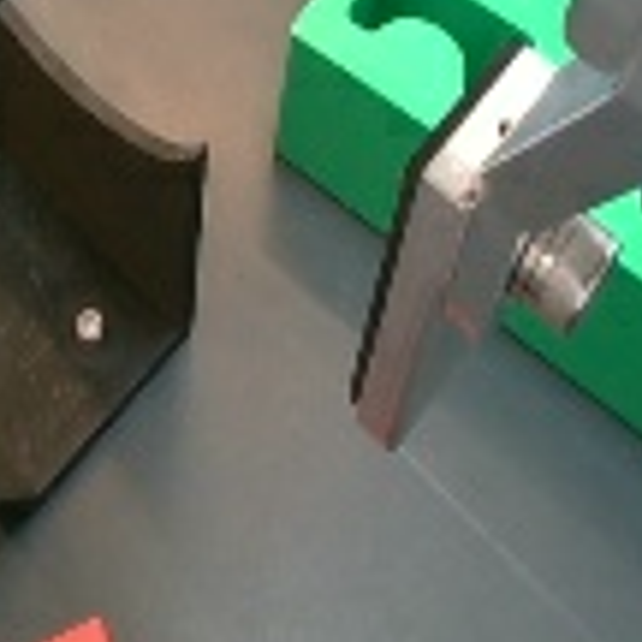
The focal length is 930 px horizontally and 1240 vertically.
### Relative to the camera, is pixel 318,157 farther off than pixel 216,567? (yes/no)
yes

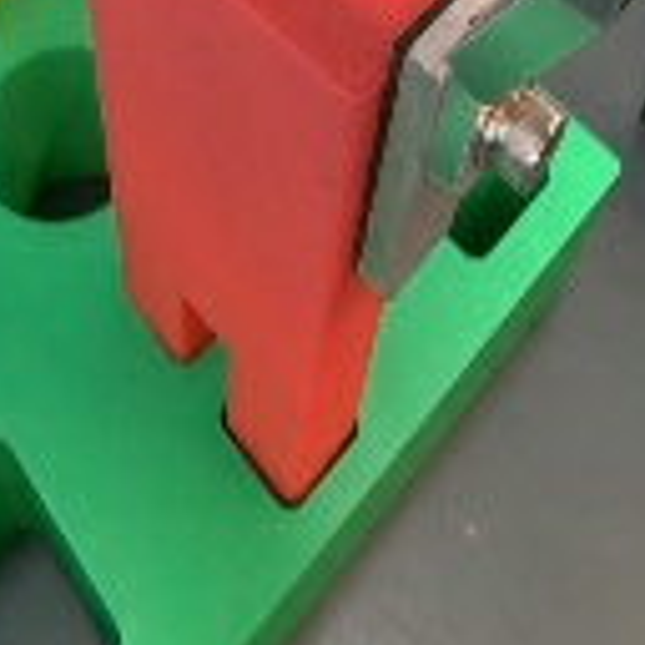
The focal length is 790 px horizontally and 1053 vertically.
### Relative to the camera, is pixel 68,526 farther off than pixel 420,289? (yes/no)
no

